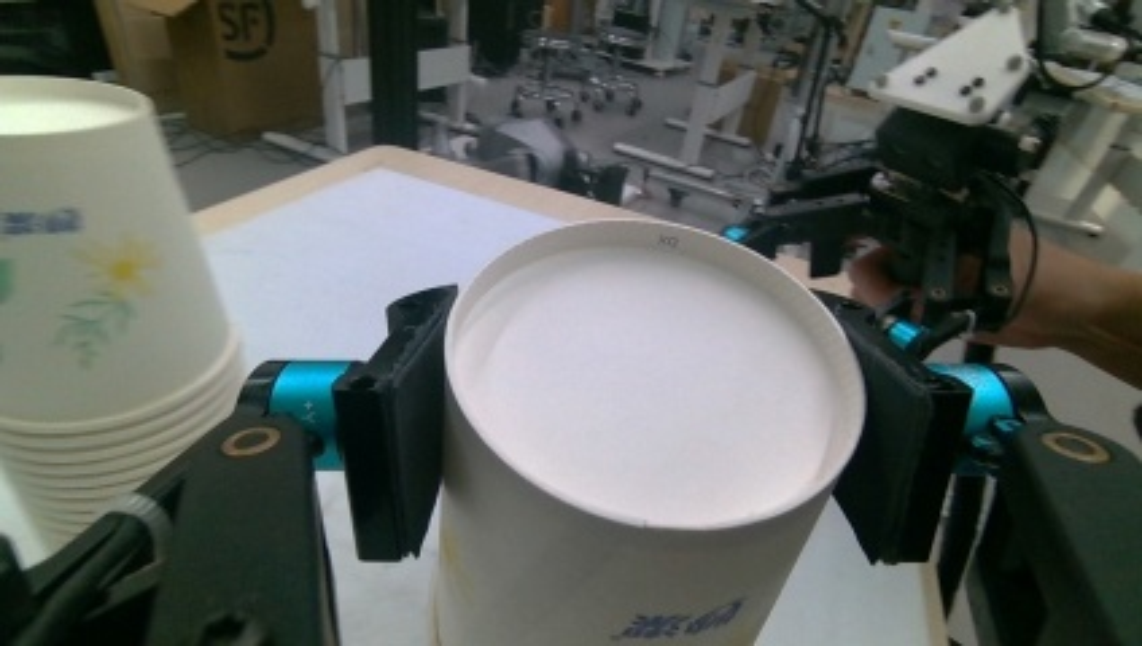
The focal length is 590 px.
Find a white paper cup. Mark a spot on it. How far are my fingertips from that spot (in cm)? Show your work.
Where the fingertips would meet: pixel (620, 360), depth ≈ 11.4 cm
White paper cup: pixel (655, 410), depth ≈ 8.4 cm
Ahead = object depth - fingertip depth = 8.4 - 11.4 = -3.0 cm
Right of the fingertips ≈ 0.2 cm
Down from the fingertips ≈ 0.5 cm
Total distance = √(ahead² + right² + down²) = √((-3.0)² + 0.2² + 0.5²) = 3.0 cm
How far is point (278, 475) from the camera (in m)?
0.062
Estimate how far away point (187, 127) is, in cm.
232.7
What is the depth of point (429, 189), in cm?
57.0
